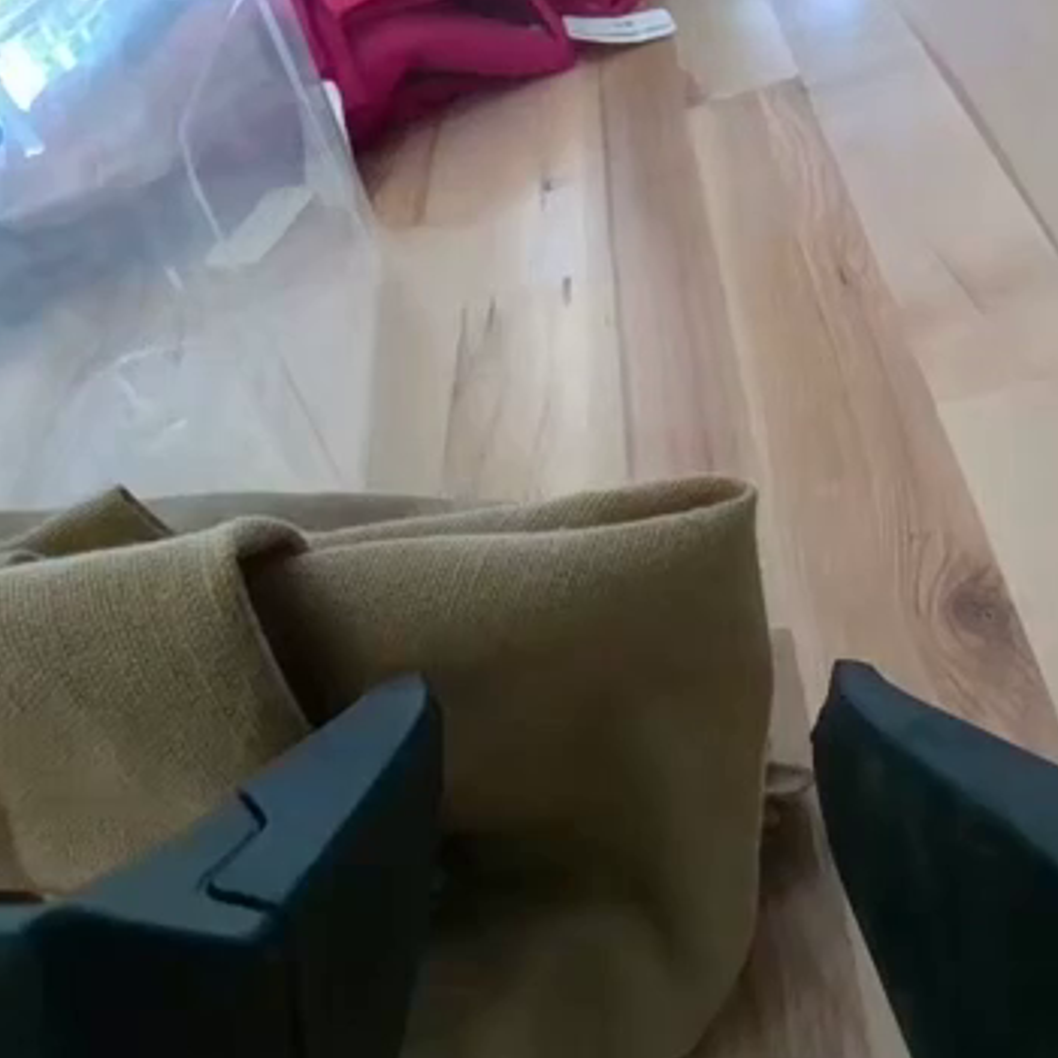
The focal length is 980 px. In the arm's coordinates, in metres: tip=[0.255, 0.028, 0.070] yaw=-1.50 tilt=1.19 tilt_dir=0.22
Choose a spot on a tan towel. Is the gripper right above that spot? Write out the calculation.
Tan towel: pixel (164, 705)
Spot straight below the gripper: (763, 1004)
Error right in the picture: about -0.056 m
Error up in the picture: about 0.007 m
Picture right, in the arm's axes = (cos(yaw), sin(yaw)) = (cos(-1.50), sin(-1.50)) = (0.071, -0.997)
Picture up, in the arm's axes = (-sin(yaw), cos(yaw)) = (0.997, 0.071)
Move = error right * picture right + error up * picture up = -0.056 * (0.071, -0.997) + 0.007 * (0.997, 0.071) = (0.003, 0.056) m
Target = tip + move = (0.255, 0.028) + (0.003, 0.056) = (0.258, 0.084) m
Length of the move = sqrt(0.003^2 + 0.056^2) = 0.056 m
Lined up (within 0.02 m)? 0.056 >= 0.02, so no
